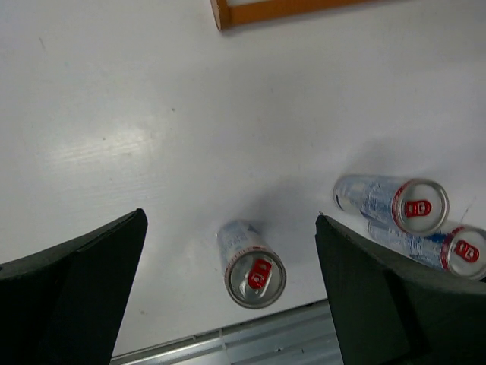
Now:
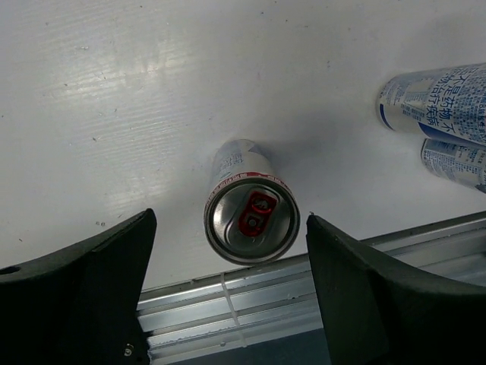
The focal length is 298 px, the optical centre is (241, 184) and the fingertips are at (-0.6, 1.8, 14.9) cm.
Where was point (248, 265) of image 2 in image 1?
[254, 311]
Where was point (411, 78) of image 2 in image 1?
[353, 180]
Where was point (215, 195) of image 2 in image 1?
[233, 262]
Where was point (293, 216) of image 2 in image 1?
[282, 273]
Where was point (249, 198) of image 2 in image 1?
[254, 263]
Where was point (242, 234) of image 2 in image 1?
[251, 288]
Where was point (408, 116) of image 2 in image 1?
[353, 205]
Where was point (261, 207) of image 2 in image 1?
[262, 269]
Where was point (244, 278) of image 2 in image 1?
[238, 332]
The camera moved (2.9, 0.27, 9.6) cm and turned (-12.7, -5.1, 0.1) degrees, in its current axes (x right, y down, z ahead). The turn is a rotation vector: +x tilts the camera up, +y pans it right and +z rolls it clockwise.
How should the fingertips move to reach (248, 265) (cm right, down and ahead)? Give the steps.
Same point in image 1: (254, 311)
Lens distortion: small
With the camera's turn undone = (254, 311) rotated by (12.7, 5.1, -0.1) degrees = (279, 239)
Shift in x = 279 - 248 = 31 px
Pixels from centre = 279 - 241 = 38 px
Depth = (focal length * move right - pixels from centre * move ahead) / shift = (298 * 2.9 - 38 * 9.6) / 31 = (864.2 - 364.8) / 31 = 499.4 / 31 = 16.1 cm
Right of the camera = (x - centre x) * depth / focal length = (248 - 241) * 16.1 / 298 = 0.4 cm
Down from the camera = (y - centre y) * depth / focal length = (265 - 184) * 16.1 / 298 = 4.4 cm
Offset = (right, down, depth) - fingertips = (0.4, 4.4, 16.1) - (-0.6, 1.8, 14.9) = (1.0, 2.6, 1.2) cm
Is that point where the fingertips would close? no
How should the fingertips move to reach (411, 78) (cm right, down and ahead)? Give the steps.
Same point in image 1: (353, 180)
Lens distortion: small
With the camera's turn undone = (353, 180) rotated by (12.7, 5.1, -0.1) degrees = (388, 111)
Shift in y = 111 - 78 = 33 px
Pixels from centre = 111 - 184 = -73 px
Depth = (focal length * move down - pixels from centre * move ahead) / shift = (298 * 0.27 - (-73) * 9.6) / 33 = (80.46 - (-700.8)) / 33 = 781.26 / 33 = 23.7 cm
Right of the camera = (x - centre x) * depth / focal length = (411 - 241) * 23.7 / 298 = 13.5 cm
Down from the camera = (y - centre y) * depth / focal length = (78 - 184) * 23.7 / 298 = -8.4 cm
Offset = (right, down, depth) - fingertips = (13.5, -8.4, 23.7) - (-0.6, 1.8, 14.9) = (14.1, -10.2, 8.8) cm
Is that point where the fingertips would close? no
